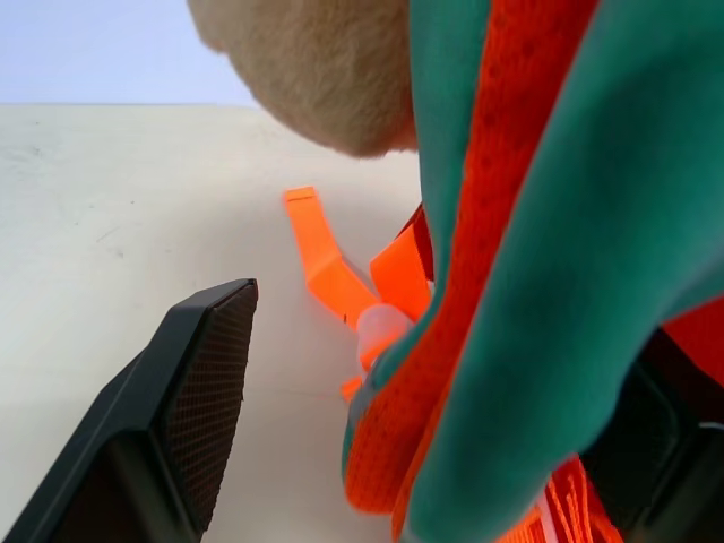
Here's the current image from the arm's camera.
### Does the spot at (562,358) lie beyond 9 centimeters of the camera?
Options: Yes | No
No

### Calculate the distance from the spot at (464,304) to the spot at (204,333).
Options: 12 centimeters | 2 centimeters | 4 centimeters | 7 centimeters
4 centimeters

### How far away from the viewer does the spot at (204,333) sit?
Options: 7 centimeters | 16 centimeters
7 centimeters

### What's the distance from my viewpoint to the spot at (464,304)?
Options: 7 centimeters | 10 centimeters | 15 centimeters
7 centimeters

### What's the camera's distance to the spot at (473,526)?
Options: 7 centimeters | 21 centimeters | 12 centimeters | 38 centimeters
7 centimeters

